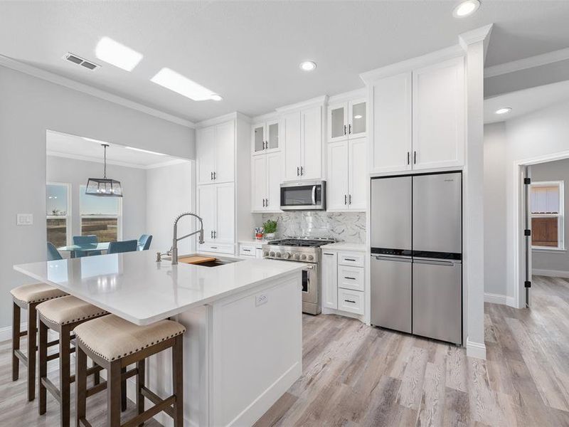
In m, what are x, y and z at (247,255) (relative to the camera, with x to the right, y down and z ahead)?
(-0.55, 0.65, 4.36)

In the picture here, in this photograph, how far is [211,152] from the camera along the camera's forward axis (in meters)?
4.80

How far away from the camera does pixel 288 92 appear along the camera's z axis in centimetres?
368

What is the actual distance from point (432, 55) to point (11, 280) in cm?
482

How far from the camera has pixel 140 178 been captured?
770 centimetres

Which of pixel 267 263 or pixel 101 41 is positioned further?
pixel 101 41

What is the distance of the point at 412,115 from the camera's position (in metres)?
2.87

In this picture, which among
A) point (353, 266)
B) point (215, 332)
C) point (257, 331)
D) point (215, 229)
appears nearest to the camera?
point (215, 332)

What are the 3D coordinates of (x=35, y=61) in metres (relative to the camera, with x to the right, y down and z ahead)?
(-2.52, -1.55, 2.99)

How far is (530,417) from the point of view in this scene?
171 centimetres

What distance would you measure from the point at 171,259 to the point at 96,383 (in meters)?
1.00

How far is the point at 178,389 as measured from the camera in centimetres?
150

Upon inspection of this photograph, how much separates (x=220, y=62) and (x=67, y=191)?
534 cm

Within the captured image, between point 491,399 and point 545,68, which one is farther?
point 545,68

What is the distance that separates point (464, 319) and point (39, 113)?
16.1 ft

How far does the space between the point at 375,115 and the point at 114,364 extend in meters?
3.09

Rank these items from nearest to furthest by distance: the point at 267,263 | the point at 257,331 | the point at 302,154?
the point at 257,331 < the point at 267,263 < the point at 302,154

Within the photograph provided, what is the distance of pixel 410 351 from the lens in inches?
102

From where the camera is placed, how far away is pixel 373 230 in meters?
3.11

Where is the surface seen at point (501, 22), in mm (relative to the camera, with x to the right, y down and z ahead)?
(1787, -1569, 2225)

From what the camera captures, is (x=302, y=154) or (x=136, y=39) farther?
(x=302, y=154)

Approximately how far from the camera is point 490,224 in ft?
12.8

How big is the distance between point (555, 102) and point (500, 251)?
6.44ft
